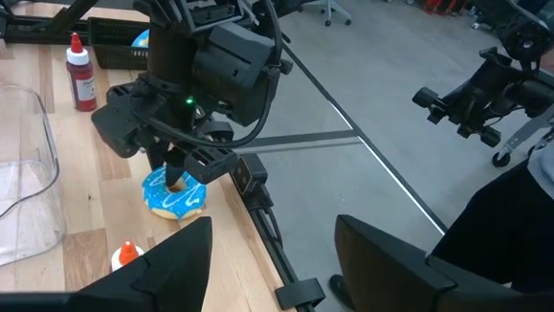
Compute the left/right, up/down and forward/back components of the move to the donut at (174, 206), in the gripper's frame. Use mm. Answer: Left by 105 millimeters, then down by 114 millimeters, then forward by 256 millimeters
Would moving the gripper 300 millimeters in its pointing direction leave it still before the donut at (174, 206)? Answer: No
